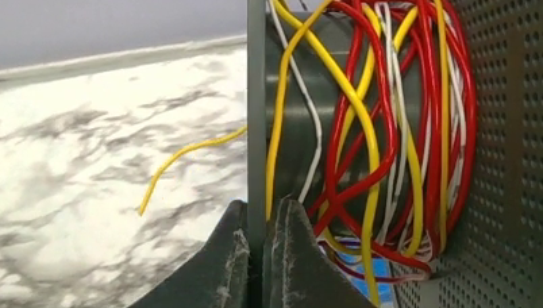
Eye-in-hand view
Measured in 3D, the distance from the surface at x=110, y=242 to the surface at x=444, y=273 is 20.1 inches.
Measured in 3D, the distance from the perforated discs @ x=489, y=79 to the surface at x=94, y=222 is 22.0 inches.
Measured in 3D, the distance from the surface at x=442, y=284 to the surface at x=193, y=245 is 19.2 inches.
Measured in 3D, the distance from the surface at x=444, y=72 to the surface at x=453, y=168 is 1.0 inches.
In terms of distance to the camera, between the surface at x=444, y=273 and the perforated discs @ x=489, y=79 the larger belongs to the surface at x=444, y=273.
